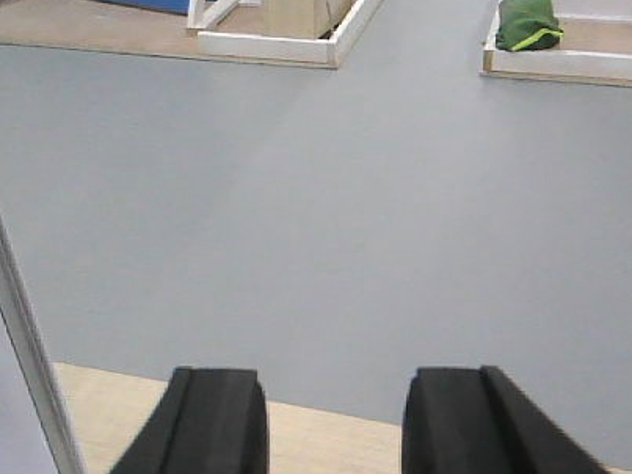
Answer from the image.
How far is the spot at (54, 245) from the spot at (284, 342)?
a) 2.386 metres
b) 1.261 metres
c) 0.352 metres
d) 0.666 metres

d) 0.666 metres

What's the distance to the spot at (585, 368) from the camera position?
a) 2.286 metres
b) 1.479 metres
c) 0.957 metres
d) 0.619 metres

b) 1.479 metres

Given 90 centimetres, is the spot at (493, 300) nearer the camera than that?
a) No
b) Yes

a) No

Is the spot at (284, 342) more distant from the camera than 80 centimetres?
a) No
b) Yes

b) Yes

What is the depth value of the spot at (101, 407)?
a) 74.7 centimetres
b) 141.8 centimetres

b) 141.8 centimetres

